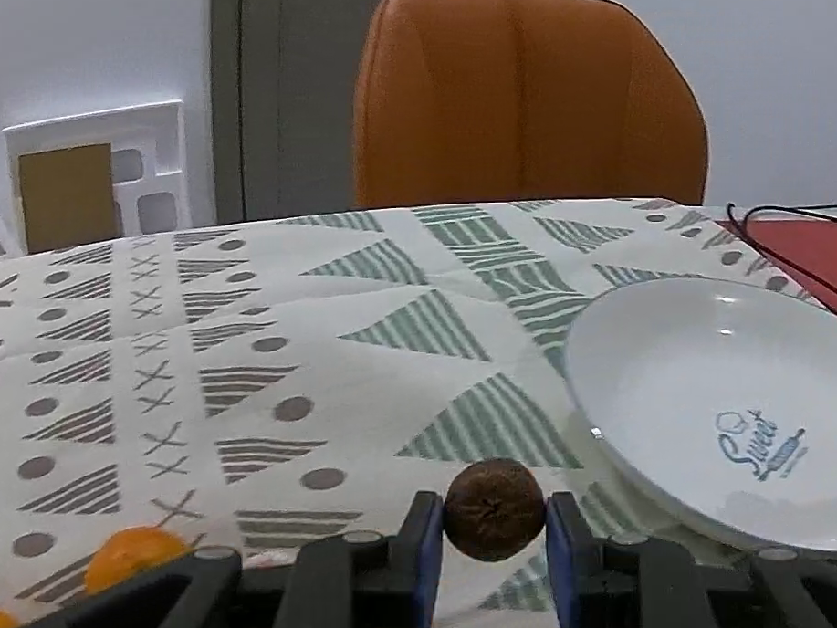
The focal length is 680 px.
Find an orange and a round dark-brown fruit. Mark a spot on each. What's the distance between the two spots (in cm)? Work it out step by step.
Orange: pixel (142, 547), depth ≈ 19.1 cm
Round dark-brown fruit: pixel (493, 502), depth ≈ 13.7 cm
Gap across the image ≈ 11.8 cm
Depth gap = 19.1 - 13.7 = 5.4 cm
Straight-line distance = √(gap across the image² + depth gap²) = √(11.8² + 5.4²) = 13.0 cm
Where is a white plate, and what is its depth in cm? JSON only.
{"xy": [746, 407], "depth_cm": 33.8}
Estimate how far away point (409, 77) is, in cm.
65.2
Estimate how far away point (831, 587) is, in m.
0.083
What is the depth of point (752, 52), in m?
1.069
